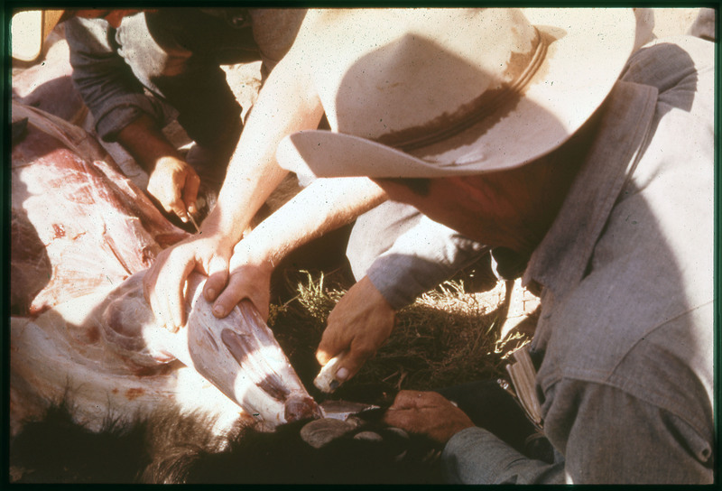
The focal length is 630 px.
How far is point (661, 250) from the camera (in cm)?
55.3
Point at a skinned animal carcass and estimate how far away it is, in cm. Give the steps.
Location: (110, 308)
Endpoints: (13, 105), (229, 432)
Size in the image = sqrt((229 - 13)^2 + (432 - 105)^2) = 392 px
Physical size ≈ 54.9 cm
Depth = focal length * physical size / size in the image = 630 * 54.9 / 392 = 88.2 cm
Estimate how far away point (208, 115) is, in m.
1.30
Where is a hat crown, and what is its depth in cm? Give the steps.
Location: (418, 69)
Endpoints: (320, 92), (537, 40)
Size in the image = sqrt((537 - 320)^2 + (92 - 40)^2) = 223 px
Physical size ≈ 19.7 cm
Depth = focal length * physical size / size in the image = 630 * 19.7 / 223 = 55.7 cm
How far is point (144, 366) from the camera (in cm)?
85.9
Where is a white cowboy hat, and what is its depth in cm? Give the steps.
Location: (455, 89)
Endpoints: (282, 141), (631, 51)
Size in the image = sqrt((631 - 282)^2 + (141 - 51)^2) = 360 px
Physical size ≈ 31.9 cm
Depth = focal length * physical size / size in the image = 630 * 31.9 / 360 = 55.8 cm
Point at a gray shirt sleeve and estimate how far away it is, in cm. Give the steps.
Location: (106, 78)
Endpoints: (75, 17), (128, 124)
Size in the image = sqrt((128 - 75)^2 + (124 - 17)^2) = 119 px
Physical size ≈ 22.4 cm
Depth = focal length * physical size / size in the image = 630 * 22.4 / 119 = 118.6 cm
